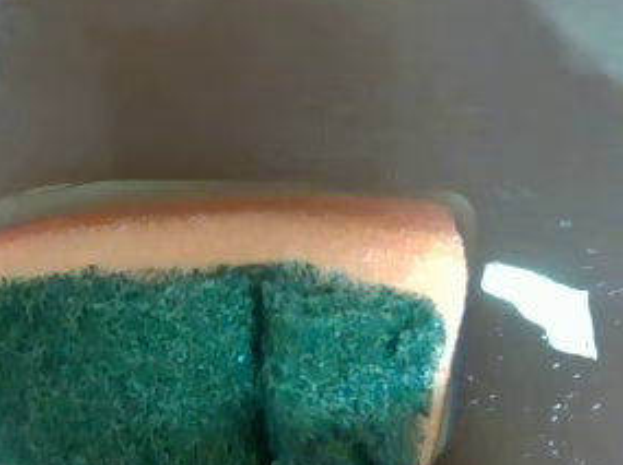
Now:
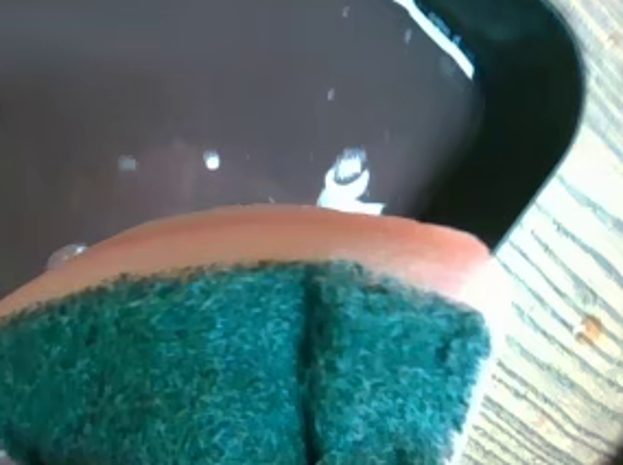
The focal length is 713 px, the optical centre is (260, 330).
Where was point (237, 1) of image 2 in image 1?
out of view
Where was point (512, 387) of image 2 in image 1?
out of view
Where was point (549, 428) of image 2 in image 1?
out of view
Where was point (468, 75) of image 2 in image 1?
out of view
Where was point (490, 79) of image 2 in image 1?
out of view
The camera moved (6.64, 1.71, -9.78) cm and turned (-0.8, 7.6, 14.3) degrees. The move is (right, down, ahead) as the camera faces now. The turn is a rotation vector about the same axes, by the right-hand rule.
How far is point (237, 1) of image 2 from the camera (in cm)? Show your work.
In image 1: out of view, so can't triangulate
Depth by eye ≈ 18.0 cm
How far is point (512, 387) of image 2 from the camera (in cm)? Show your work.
In image 1: out of view, so can't triangulate
Depth by eye ≈ 23.3 cm
